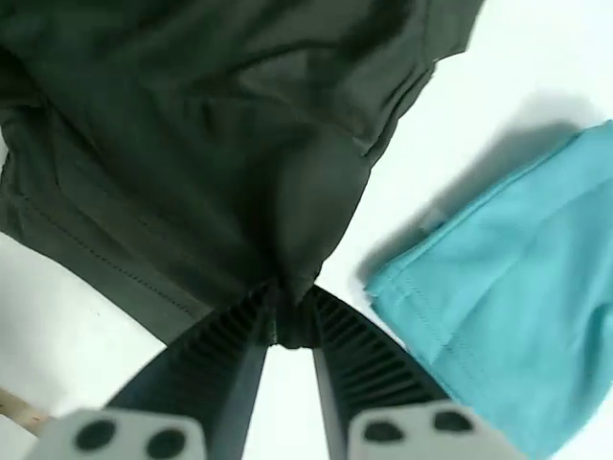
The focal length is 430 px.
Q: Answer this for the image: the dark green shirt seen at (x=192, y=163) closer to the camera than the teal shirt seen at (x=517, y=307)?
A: yes
